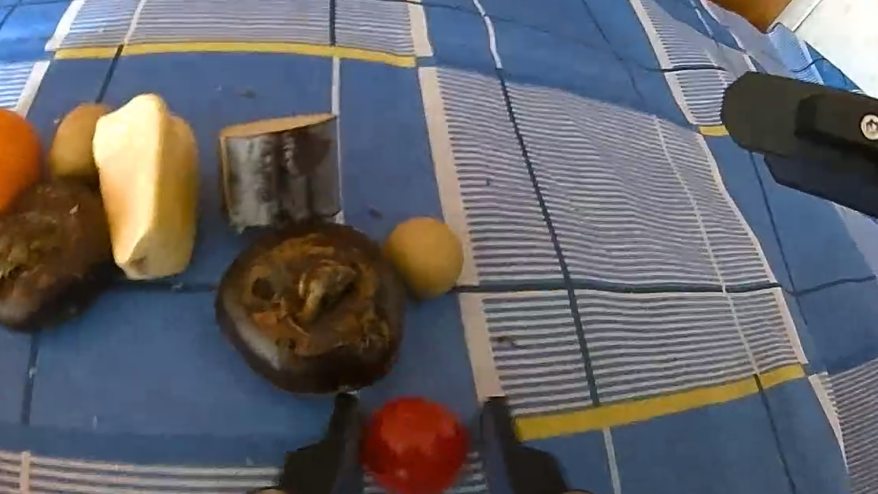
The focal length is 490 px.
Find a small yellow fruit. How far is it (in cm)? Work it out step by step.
Pixel: (424, 256)
Edges: (404, 220), (449, 290)
Size in the image = √((449 - 404)² + (290 - 220)²) = 83 px
True size ≈ 2.4 cm
Distance from the camera = focal length × true size / size in the image = 490 × 2.4 / 83 = 14.2 cm
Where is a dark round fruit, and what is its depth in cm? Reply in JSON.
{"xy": [311, 317], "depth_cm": 11.1}
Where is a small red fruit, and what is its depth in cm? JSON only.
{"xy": [415, 446], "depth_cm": 10.5}
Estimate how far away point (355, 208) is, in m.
0.157
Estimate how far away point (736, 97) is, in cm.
8.8
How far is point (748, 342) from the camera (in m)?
0.180
